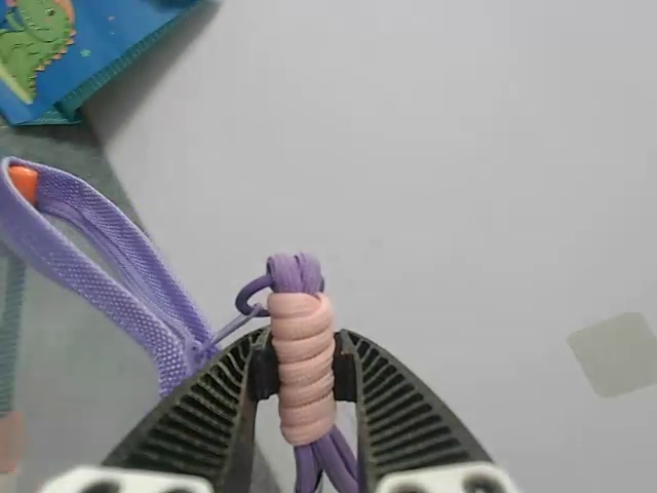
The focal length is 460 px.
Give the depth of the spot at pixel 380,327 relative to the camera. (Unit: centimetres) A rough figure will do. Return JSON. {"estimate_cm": 41}
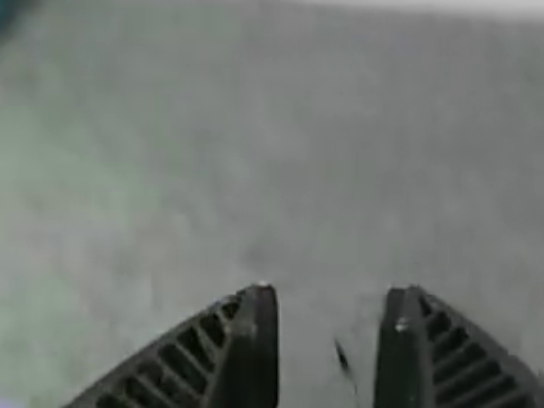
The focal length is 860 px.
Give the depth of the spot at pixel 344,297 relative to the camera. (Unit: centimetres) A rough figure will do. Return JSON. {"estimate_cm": 40}
